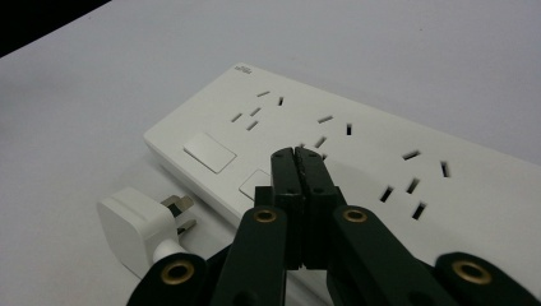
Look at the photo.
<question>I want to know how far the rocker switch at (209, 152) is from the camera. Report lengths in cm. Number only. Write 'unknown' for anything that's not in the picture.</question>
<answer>14.0</answer>
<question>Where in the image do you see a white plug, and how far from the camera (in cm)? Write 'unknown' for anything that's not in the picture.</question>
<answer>(137, 232), 10.8 cm</answer>
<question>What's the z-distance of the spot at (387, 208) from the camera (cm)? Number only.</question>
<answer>10.4</answer>
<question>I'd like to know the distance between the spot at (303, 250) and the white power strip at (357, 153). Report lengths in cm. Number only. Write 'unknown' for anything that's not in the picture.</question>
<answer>6.0</answer>
